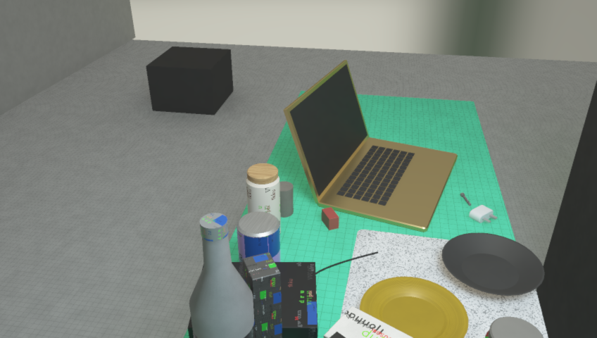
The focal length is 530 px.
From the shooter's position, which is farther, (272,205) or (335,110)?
(335,110)

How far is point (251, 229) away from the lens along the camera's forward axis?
2.907ft

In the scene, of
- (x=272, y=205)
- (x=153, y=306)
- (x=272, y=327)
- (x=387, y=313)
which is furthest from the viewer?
(x=153, y=306)

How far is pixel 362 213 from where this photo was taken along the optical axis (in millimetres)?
1103

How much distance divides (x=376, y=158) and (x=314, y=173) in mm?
241

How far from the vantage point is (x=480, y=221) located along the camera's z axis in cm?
108.3

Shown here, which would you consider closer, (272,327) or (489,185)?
(272,327)

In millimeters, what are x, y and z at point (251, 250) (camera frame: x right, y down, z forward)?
(-79, 137, 889)

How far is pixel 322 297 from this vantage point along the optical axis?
900 millimetres

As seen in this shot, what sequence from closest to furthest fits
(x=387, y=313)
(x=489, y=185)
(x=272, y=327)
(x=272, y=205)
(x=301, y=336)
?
(x=272, y=327), (x=301, y=336), (x=387, y=313), (x=272, y=205), (x=489, y=185)

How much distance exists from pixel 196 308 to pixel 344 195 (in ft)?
1.982

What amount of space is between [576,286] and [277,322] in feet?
4.196

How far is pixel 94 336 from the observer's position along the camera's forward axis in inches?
78.76

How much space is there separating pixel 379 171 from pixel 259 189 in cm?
39.1

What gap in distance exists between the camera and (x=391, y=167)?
4.175 feet

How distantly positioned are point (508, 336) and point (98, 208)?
247.5 centimetres

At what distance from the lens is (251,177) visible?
96.6cm

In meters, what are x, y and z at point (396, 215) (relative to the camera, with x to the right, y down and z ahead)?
(0.204, 0.096, 1.095)

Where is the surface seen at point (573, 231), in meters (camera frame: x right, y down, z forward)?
(0.870, 0.197, 1.668)

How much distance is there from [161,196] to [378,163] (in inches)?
72.70

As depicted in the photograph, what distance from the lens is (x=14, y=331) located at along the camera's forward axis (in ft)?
6.637

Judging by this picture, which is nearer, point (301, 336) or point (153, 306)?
point (301, 336)

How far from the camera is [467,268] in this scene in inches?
37.71
